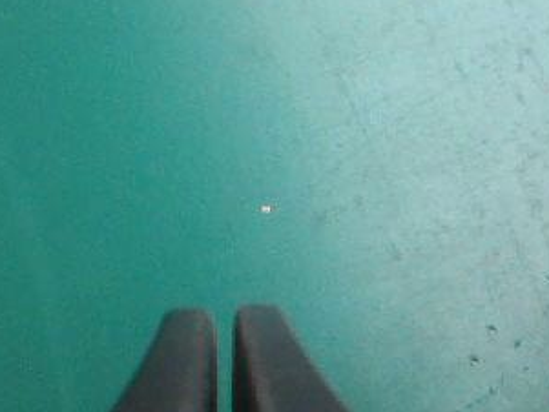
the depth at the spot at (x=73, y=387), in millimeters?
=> I'd say 382 millimeters.
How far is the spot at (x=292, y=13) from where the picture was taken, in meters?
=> About 0.405 meters.
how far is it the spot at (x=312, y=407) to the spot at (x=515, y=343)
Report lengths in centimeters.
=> Roughly 28.1 centimeters.
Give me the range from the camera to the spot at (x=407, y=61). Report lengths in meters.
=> The camera is 0.391 meters from the spot at (x=407, y=61).
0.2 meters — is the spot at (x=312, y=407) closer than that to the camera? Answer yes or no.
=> yes
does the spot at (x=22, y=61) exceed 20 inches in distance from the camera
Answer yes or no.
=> no
